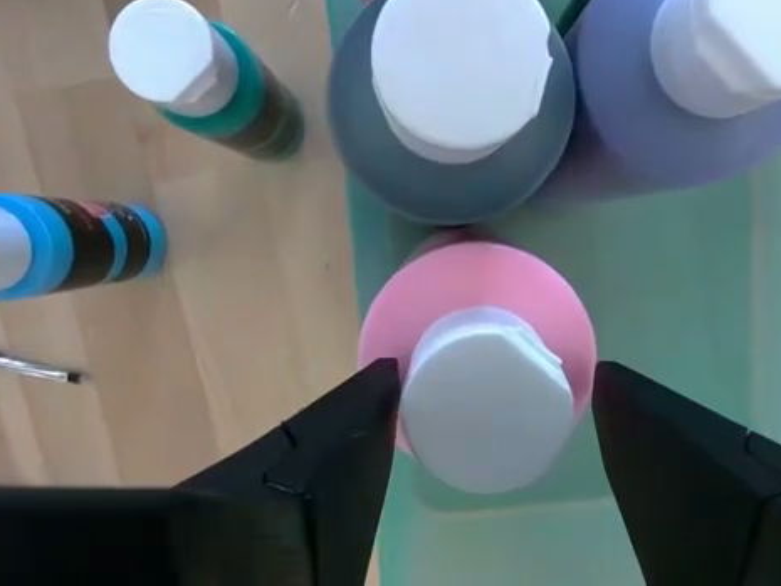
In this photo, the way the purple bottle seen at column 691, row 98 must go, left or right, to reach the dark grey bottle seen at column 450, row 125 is left.
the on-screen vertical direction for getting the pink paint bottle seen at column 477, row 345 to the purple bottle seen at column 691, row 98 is up
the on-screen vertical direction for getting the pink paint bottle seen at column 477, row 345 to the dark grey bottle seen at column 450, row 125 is up
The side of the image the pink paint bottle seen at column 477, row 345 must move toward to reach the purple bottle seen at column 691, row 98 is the right.
